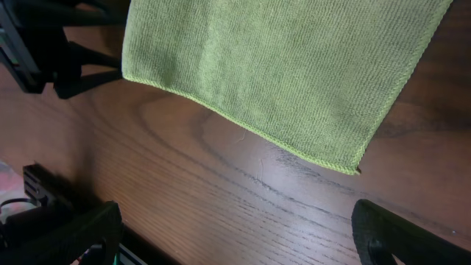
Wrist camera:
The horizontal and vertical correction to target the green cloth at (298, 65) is 45 mm right and 44 mm up.
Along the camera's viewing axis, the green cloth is 166 mm out.
